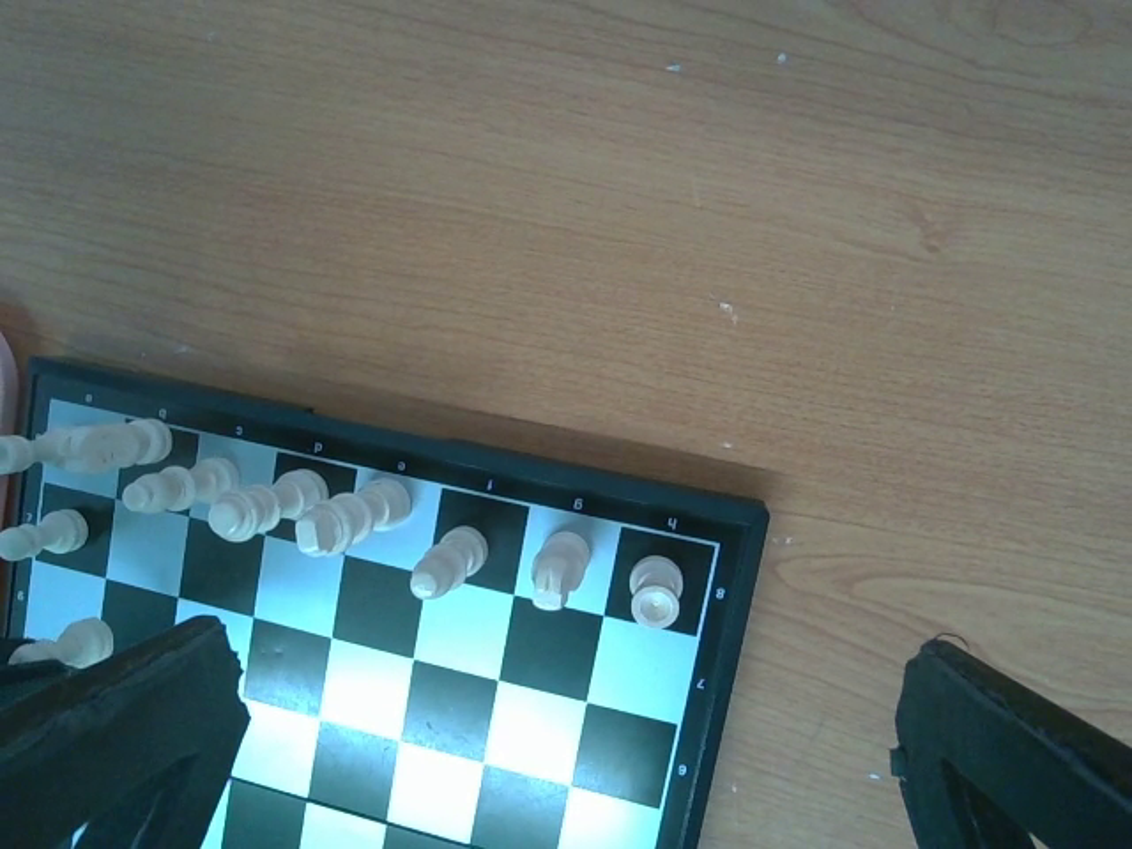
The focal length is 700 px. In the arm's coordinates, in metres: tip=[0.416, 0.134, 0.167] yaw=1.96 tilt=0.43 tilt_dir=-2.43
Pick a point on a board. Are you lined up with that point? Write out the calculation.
Board: pixel (469, 717)
Spot straight below the gripper: (637, 507)
Gap right in the image ≈ -0.057 m
Gap up in the image ≈ -0.077 m
Image right, in the arm's axes = (cos(yaw), sin(yaw)) = (cos(1.96), sin(1.96)) = (-0.379, 0.925)
Image up, in the arm's axes = (-sin(yaw), cos(yaw)) = (-0.925, -0.379)
Move = gap right * image right + gap up * image up = -0.057 * (-0.379, 0.925) + (-0.077) * (-0.925, -0.379) = (0.093, -0.024) m
Goal = tip + move = (0.416, 0.134) + (0.093, -0.024) = (0.509, 0.110) m
Distance to move = sqrt(0.093^2 + (-0.024)^2) = 0.096 m
Lined up (within 0.02 m)? 0.096 >= 0.02, so no
